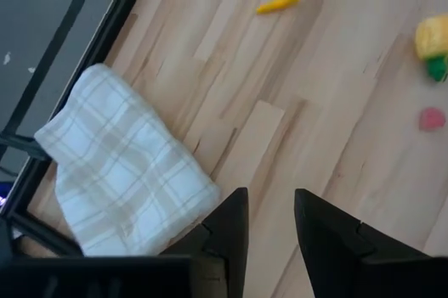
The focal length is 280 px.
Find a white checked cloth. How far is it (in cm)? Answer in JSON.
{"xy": [136, 190], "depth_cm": 36.6}
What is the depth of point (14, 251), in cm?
39.6
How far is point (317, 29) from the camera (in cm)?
38.9
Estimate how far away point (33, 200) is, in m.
0.418
